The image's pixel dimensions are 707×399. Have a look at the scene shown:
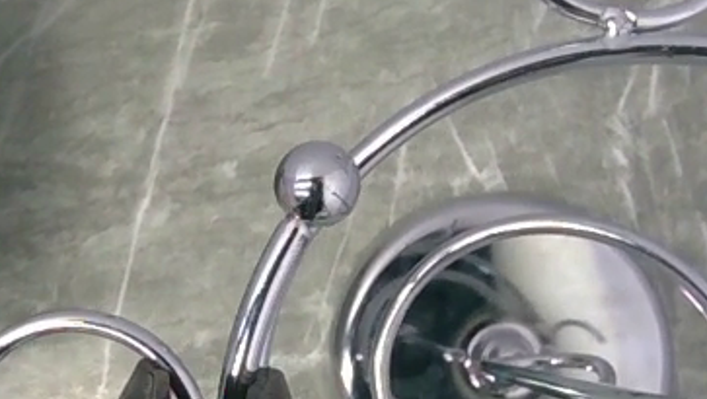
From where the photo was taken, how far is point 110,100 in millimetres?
398

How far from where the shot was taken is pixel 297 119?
39.9cm

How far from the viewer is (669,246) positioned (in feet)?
1.29

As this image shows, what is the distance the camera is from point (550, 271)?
1.227 ft

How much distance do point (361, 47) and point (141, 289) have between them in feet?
0.50

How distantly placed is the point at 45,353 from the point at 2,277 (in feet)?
0.14

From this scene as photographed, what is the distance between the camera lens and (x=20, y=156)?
1.291 feet

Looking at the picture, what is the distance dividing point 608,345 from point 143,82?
241 mm

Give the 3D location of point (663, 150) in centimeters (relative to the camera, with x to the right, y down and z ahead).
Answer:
(13.7, -2.1, 40.1)

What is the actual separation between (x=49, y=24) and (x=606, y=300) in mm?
286

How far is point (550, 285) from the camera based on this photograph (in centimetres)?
37.3

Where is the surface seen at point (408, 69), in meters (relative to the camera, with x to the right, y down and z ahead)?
(0.024, -0.059, 0.403)

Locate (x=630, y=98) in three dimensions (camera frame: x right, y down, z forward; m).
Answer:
(0.123, -0.045, 0.404)

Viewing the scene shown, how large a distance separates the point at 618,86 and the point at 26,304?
29.1cm

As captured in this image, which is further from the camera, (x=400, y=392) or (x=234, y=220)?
(x=234, y=220)

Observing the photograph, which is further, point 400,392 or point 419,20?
point 419,20

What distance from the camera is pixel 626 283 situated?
37.6 centimetres

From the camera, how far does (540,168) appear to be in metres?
0.40

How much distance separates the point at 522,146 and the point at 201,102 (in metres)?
0.15

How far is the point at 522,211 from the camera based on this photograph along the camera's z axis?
387mm
